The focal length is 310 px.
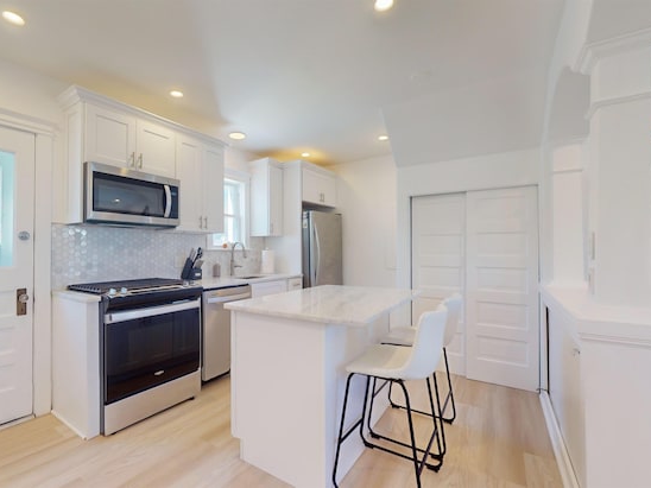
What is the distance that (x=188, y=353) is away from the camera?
8.62 feet

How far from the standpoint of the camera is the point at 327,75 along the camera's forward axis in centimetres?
237

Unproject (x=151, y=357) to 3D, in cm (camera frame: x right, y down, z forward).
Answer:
(-129, 85, 238)

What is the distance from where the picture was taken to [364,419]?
1.87m

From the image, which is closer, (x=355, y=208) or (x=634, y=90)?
(x=634, y=90)

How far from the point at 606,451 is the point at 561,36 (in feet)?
6.72

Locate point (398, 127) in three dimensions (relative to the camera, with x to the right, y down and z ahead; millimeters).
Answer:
(716, -1133, 3023)

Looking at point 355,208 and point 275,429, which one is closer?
point 275,429

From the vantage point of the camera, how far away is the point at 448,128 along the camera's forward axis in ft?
9.44

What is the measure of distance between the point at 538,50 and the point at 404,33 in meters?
0.93

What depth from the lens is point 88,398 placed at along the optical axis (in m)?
2.07

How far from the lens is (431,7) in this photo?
1677 mm

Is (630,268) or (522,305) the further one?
(522,305)

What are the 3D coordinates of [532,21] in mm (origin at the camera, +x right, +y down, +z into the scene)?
(1188, -1270, 1753)

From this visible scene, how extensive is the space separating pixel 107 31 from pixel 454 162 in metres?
2.90

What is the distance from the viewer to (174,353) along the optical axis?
2.52 m

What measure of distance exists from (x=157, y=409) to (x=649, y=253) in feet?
9.85

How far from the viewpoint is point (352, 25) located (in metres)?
1.83

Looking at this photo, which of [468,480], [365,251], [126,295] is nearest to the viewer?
[468,480]

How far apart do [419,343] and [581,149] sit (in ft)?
6.57

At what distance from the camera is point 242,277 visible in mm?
3849

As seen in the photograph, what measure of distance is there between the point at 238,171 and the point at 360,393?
311 cm

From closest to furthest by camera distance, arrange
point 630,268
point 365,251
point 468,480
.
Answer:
point 630,268, point 468,480, point 365,251
